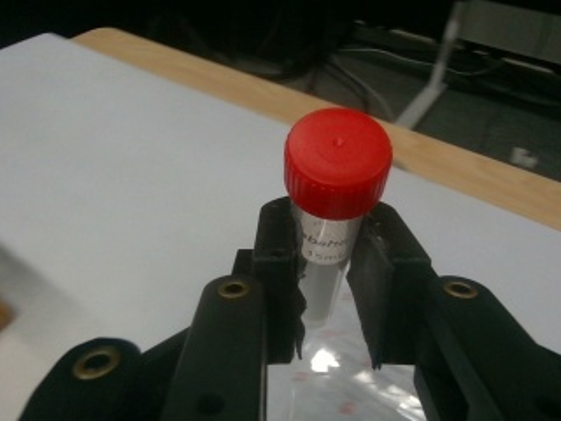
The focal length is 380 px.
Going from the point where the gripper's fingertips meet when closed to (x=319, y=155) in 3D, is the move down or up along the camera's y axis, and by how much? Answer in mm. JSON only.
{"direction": "up", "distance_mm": 17}

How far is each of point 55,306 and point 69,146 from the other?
0.192 meters

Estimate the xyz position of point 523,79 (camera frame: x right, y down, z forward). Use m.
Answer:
(1.123, -0.604, 1.729)

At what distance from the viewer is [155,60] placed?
0.565m

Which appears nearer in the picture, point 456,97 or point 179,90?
point 179,90

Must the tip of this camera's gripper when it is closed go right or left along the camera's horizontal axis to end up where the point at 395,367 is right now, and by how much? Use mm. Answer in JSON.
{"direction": "right", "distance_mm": 62}

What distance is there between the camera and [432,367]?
0.072 metres

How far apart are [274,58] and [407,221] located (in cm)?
142.2

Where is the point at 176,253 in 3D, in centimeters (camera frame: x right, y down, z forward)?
(-8.3, 3.4, 30.7)

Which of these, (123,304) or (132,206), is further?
(132,206)

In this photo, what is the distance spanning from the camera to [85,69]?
510 millimetres

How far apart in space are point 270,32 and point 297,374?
4.932 feet

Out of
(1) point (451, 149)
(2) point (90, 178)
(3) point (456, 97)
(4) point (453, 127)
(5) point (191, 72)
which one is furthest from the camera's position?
(3) point (456, 97)

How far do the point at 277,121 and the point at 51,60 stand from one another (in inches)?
13.43

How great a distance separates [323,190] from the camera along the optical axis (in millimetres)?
71

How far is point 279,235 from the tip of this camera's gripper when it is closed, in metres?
0.031

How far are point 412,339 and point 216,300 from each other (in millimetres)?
42

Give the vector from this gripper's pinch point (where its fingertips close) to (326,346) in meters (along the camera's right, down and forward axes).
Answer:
(0.020, 0.084, 0.141)

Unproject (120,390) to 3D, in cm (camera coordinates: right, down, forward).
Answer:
(-2.2, 2.5, 5.2)

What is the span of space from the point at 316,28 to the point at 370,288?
5.537ft

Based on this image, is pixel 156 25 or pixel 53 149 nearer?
pixel 53 149

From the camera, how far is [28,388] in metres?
0.236

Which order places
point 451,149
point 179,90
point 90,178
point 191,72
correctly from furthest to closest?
point 191,72
point 179,90
point 451,149
point 90,178

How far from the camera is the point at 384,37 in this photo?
1.978 m

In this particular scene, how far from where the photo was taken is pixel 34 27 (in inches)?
42.00

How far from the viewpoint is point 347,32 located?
189.3cm

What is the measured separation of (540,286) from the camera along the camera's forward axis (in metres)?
0.286
